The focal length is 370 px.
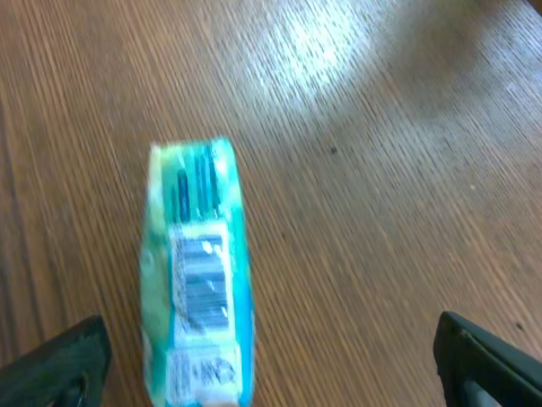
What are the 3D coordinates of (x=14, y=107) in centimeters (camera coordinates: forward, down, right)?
(16.8, -4.4, -11.8)

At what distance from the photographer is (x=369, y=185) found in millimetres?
164

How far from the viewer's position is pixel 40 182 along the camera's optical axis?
0.157 m

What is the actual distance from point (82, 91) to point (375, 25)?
15.1cm

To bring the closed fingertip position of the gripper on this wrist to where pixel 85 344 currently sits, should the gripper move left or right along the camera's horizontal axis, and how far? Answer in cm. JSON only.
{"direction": "left", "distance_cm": 4.3}

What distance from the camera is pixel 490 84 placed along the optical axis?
18.4cm

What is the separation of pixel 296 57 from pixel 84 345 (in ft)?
0.511

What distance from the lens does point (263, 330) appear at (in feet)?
0.469

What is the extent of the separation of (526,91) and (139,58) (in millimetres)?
195

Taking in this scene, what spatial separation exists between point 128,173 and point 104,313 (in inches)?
2.31

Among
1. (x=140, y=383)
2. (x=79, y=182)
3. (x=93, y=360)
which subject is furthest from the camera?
(x=79, y=182)

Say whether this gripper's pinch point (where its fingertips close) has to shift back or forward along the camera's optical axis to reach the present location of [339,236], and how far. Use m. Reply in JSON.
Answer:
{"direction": "forward", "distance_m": 0.060}

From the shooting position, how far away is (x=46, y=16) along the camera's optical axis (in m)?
0.184

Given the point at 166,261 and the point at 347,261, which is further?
the point at 347,261

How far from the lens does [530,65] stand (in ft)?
0.622

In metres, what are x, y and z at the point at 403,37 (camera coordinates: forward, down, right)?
(0.191, -0.087, 0.070)

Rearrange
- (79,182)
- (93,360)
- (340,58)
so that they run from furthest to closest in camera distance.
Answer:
1. (340,58)
2. (79,182)
3. (93,360)

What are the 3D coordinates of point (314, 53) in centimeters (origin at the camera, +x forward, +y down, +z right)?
(18.5, -7.6, 2.2)

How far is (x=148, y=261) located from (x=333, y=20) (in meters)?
0.159

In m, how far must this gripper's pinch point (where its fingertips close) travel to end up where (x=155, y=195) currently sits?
0.050

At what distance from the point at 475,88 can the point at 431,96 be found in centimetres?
2.4

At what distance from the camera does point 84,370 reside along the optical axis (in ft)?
0.273

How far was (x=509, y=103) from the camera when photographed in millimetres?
181

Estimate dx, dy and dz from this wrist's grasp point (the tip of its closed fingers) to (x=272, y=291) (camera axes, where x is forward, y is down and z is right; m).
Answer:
(0.052, 0.001, 0.001)

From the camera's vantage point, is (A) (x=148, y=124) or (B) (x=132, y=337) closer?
(B) (x=132, y=337)

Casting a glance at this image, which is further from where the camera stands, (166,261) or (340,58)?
(340,58)

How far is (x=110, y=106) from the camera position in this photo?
17.0 cm
